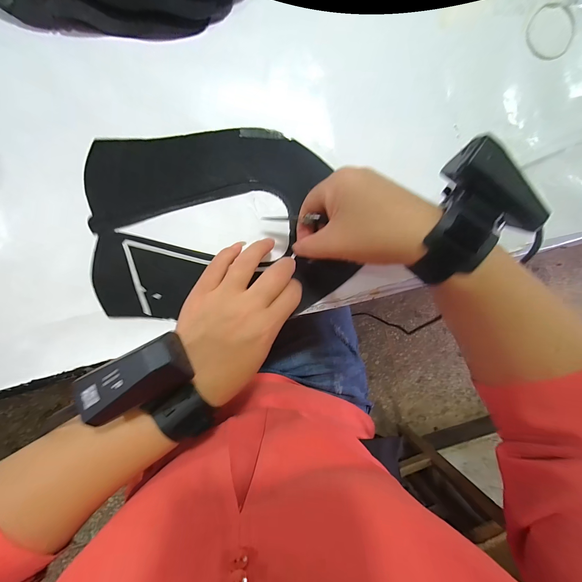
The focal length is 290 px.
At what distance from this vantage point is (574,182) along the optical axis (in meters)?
0.35

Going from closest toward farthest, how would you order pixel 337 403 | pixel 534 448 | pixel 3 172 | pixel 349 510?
pixel 349 510 < pixel 534 448 < pixel 3 172 < pixel 337 403

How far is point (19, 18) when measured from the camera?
0.24 meters

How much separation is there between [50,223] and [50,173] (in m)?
0.04

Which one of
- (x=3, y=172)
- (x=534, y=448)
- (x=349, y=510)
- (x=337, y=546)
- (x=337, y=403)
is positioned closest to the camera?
(x=337, y=546)

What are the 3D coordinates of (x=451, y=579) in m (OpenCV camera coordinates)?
(0.086, 0.156, 0.153)

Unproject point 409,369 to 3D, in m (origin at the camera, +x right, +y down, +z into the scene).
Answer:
(0.500, 0.341, 1.239)

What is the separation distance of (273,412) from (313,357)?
12.5 centimetres

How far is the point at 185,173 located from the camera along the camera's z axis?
0.26 m

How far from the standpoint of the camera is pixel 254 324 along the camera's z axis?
0.21 meters

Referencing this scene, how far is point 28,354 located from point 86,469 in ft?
0.45

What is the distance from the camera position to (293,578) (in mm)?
151

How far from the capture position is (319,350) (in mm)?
416

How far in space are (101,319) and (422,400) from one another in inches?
50.74

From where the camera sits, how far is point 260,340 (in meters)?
0.22

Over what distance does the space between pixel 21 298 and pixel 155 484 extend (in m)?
0.20

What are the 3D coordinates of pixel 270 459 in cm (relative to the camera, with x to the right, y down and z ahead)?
(-1.9, 14.9, 24.4)

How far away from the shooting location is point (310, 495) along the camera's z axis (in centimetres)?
20.5

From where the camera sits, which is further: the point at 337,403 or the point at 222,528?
the point at 337,403

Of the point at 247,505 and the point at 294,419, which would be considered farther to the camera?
the point at 294,419

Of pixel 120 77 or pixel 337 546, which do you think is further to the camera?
pixel 120 77

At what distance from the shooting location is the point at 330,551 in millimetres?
166

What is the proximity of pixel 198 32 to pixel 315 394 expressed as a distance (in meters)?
0.42
